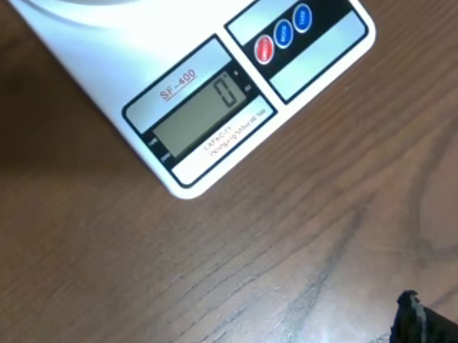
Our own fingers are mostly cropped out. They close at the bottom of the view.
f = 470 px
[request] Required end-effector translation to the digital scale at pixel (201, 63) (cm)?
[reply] You'd move 0.9 centimetres to the right, 1.1 centimetres up and 18.0 centimetres forward.
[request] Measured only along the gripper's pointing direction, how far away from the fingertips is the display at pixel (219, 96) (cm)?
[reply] Close to 17.3 centimetres.
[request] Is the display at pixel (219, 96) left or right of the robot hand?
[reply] Easy: right.
